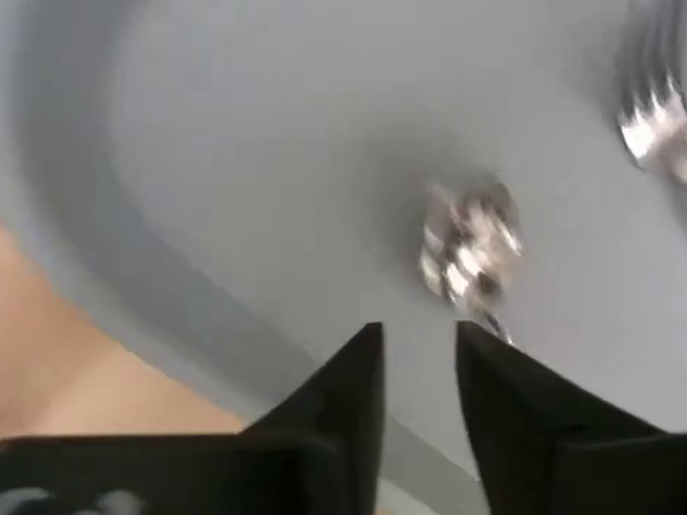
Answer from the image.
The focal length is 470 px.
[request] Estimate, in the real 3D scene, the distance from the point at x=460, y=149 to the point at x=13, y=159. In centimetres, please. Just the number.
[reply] 11.6
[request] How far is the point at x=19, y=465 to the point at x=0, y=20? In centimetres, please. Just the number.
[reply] 10.2
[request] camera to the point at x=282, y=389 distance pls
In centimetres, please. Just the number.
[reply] 14.3
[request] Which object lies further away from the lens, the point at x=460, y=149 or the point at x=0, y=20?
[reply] point at x=460, y=149
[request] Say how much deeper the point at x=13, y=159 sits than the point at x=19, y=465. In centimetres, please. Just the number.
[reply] 7.3
